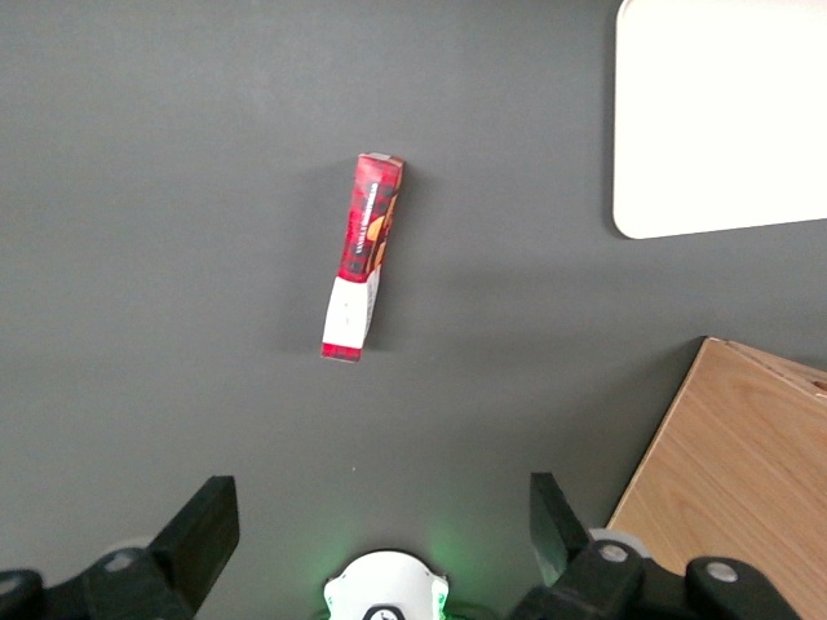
Query: How far does the hand have to reach forward to get level with the box at (365, 253), in inches? Roughly is fine.
Result: about 14 inches
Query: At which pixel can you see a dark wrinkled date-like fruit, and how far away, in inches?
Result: I can't find the dark wrinkled date-like fruit in this picture.
